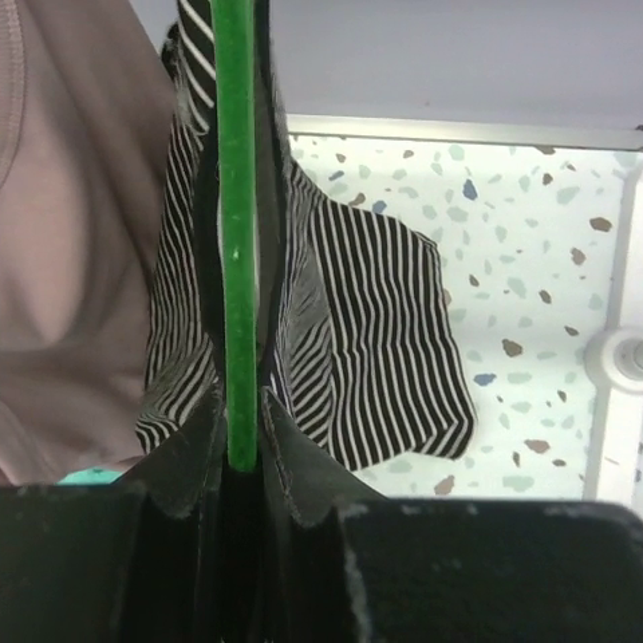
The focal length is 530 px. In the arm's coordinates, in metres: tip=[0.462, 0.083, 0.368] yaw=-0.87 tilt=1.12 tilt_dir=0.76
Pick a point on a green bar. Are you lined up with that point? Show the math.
Green bar: pixel (235, 201)
Spot straight below the gripper: (293, 437)
Error right in the image ~ 0.008 m, ignoring height (the point only appears left of the landing spot because of the viewpoint)
Error up in the image ~ 0.025 m
Image right, in the arm's axes = (cos(yaw), sin(yaw)) = (cos(-0.87), sin(-0.87)) = (0.645, -0.764)
Image up, in the arm's axes = (-sin(yaw), cos(yaw)) = (0.764, 0.645)
Move = error right * image right + error up * image up = 0.008 * (0.645, -0.764) + 0.025 * (0.764, 0.645) = (0.024, 0.010) m
New position = tip + move = (0.462, 0.083) + (0.024, 0.010) = (0.486, 0.093) m
Distance to move = sqrt(0.024**2 + 0.010**2) = 0.026 m
Lined up (within 0.02 m)? 0.026 >= 0.02, so no
